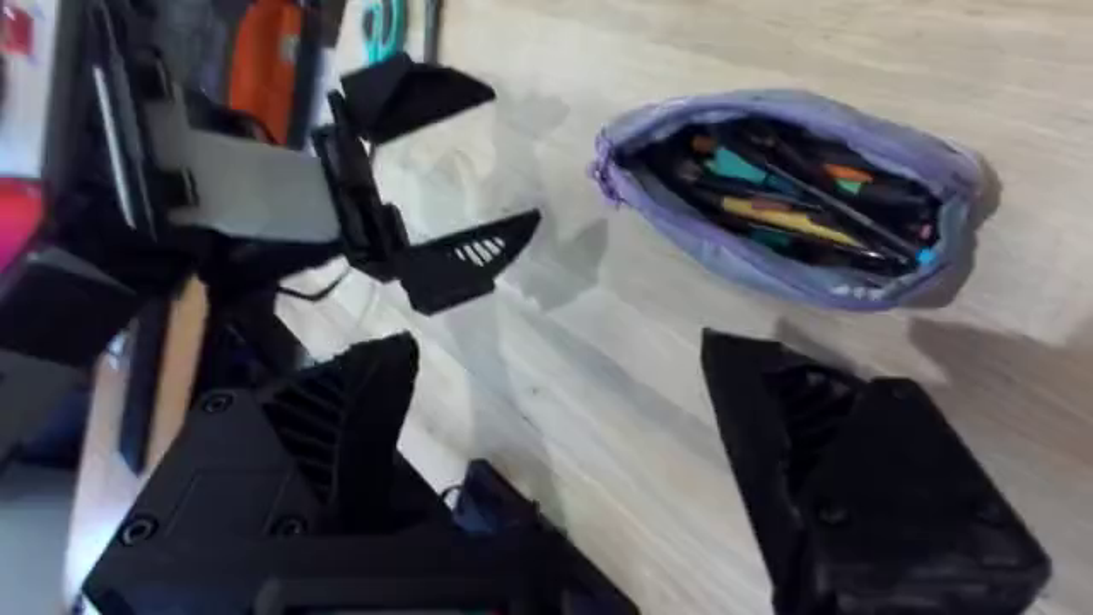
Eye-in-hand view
| the lavender pencil pouch aperture needed | 0.096 meters |
| the lavender pencil pouch len | 0.199 meters |
